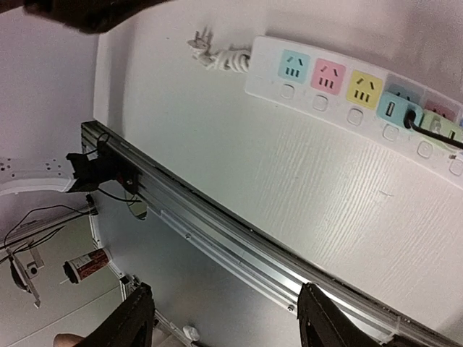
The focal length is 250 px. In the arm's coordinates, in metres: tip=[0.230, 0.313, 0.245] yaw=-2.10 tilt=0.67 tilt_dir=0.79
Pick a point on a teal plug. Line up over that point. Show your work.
Teal plug: pixel (392, 108)
Where the gripper would land: (347, 166)
Gap right in the picture ≈ 0.048 m
Gap up in the picture ≈ 0.076 m
Picture right, in the arm's axes = (cos(yaw), sin(yaw)) = (cos(-2.10), sin(-2.10)) = (-0.505, -0.863)
Picture up, in the arm's axes = (-sin(yaw), cos(yaw)) = (0.863, -0.505)
Move = gap right * picture right + gap up * picture up = 0.048 * (-0.505, -0.863) + 0.076 * (0.863, -0.505) = (0.041, -0.080) m
New position = tip + move = (0.230, 0.313) + (0.041, -0.080) = (0.271, 0.233) m
Length of the move = sqrt(0.041^2 + (-0.080)^2) = 0.090 m
Lined up before the move (within 0.02 m)? 0.090 >= 0.02, so no
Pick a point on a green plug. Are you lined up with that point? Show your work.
Green plug: pixel (439, 125)
Where the gripper would land: (347, 166)
Gap right in the picture ≈ 0.091 m
Gap up in the picture ≈ 0.068 m
Picture right, in the arm's axes = (cos(yaw), sin(yaw)) = (cos(-2.10), sin(-2.10)) = (-0.505, -0.863)
Picture up, in the arm's axes = (-sin(yaw), cos(yaw)) = (0.863, -0.505)
Move = gap right * picture right + gap up * picture up = 0.091 * (-0.505, -0.863) + 0.068 * (0.863, -0.505) = (0.013, -0.113) m
New position = tip + move = (0.230, 0.313) + (0.013, -0.113) = (0.243, 0.200) m
Length of the move = sqrt(0.013^2 + (-0.113)^2) = 0.114 m
Lined up (within 0.02 m)? 0.114 >= 0.02, so no
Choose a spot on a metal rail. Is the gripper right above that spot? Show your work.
Metal rail: pixel (239, 249)
Where the gripper would land: (347, 166)
Gap right in the picture ≈ -0.156 m
Gap up in the picture ≈ -0.173 m
Picture right, in the arm's axes = (cos(yaw), sin(yaw)) = (cos(-2.10), sin(-2.10)) = (-0.505, -0.863)
Picture up, in the arm's axes = (-sin(yaw), cos(yaw)) = (0.863, -0.505)
Move = gap right * picture right + gap up * picture up = -0.156 * (-0.505, -0.863) + (-0.173) * (0.863, -0.505) = (-0.071, 0.222) m
New position = tip + move = (0.230, 0.313) + (-0.071, 0.222) = (0.159, 0.535) m
Length of the move = sqrt((-0.071)^2 + 0.222^2) = 0.233 m
Lined up (within 0.02 m)? 0.233 >= 0.02, so no
